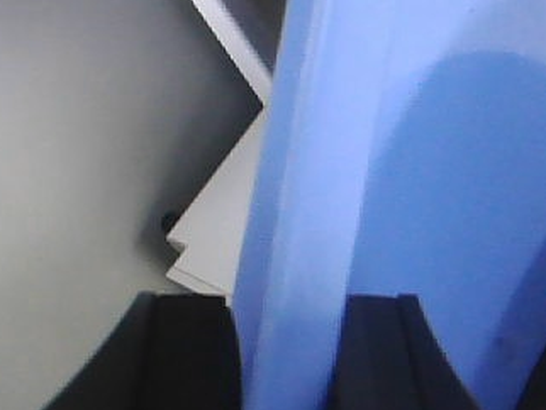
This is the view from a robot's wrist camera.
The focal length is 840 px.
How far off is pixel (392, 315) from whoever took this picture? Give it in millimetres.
Its depth is about 106 millimetres.
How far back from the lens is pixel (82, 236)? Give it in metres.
Estimated at 1.219 metres.
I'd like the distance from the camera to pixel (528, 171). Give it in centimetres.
19.2 centimetres or so.
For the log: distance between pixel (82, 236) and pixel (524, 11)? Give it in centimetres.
The distance is about 109.3 centimetres.
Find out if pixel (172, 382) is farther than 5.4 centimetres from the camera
yep
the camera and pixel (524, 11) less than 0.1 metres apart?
nope
